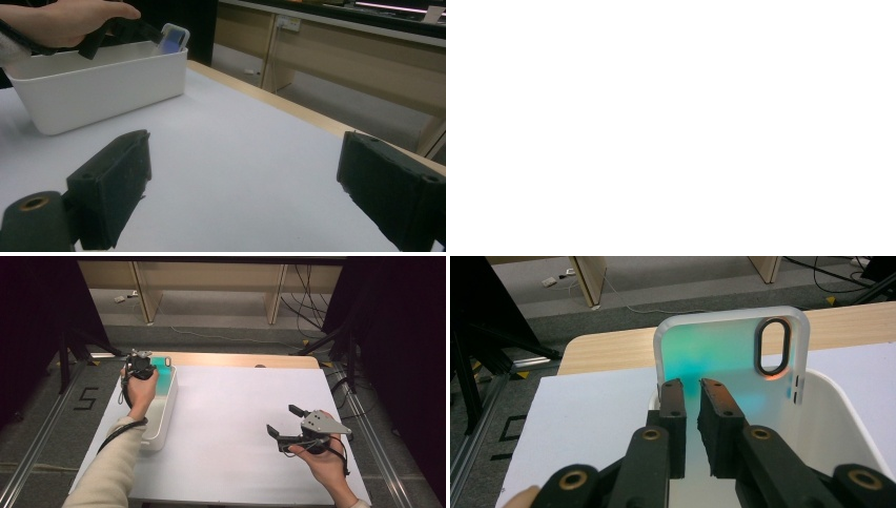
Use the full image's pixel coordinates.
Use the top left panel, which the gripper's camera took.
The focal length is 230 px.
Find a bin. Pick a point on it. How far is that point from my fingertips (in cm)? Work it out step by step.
Where the fingertips would meet: at (241, 139), depth ≈ 11.2 cm
Bin: at (104, 90), depth ≈ 35.8 cm
Forward = object depth - fingertip depth = 35.8 - 11.2 = 24.6 cm
Right of the fingertips ≈ -19.4 cm
Down from the fingertips ≈ -6.3 cm
Distance = √(forward² + right² + down²) = √(24.6² + (-19.4)² + (-6.3)²) = 32.0 cm
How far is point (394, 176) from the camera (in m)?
0.07
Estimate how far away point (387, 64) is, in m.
1.40
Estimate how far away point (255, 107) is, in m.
0.47
